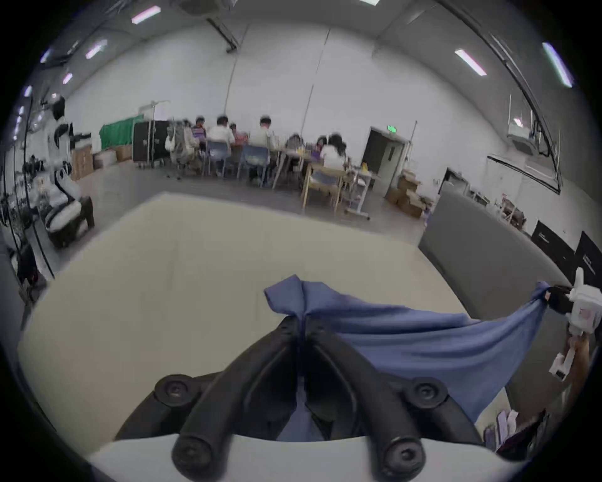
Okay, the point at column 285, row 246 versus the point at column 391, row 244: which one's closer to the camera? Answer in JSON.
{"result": "point at column 285, row 246"}
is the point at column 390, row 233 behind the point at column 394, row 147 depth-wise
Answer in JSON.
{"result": false}
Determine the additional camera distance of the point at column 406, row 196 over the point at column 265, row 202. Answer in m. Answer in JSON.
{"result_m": 2.13}
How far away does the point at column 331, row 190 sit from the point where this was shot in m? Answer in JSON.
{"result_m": 2.67}
